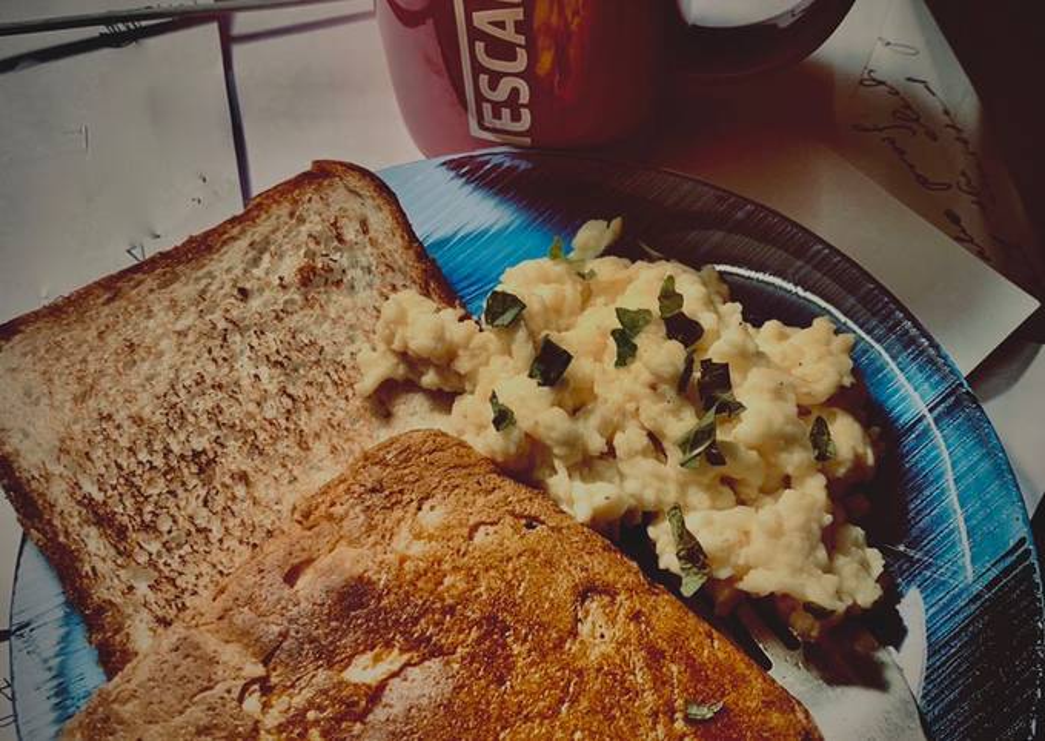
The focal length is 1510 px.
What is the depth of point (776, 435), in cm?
35.1
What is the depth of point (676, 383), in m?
0.355
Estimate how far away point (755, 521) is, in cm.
34.7
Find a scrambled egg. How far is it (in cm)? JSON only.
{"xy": [653, 418], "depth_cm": 35.3}
